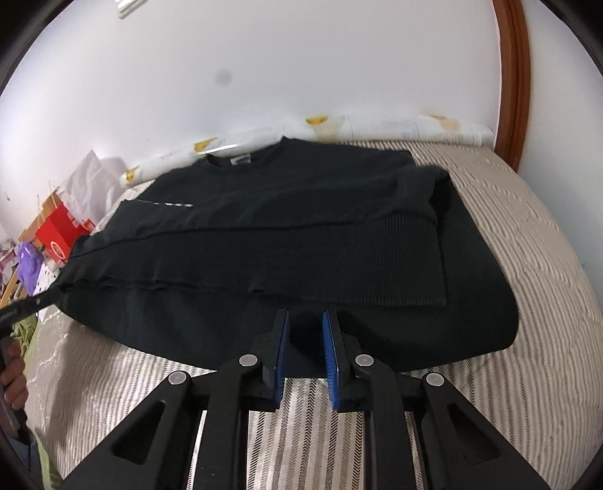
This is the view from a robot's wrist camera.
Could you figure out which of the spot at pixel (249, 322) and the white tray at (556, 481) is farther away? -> White tray not visible
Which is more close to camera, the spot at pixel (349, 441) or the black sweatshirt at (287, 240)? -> spot at pixel (349, 441)
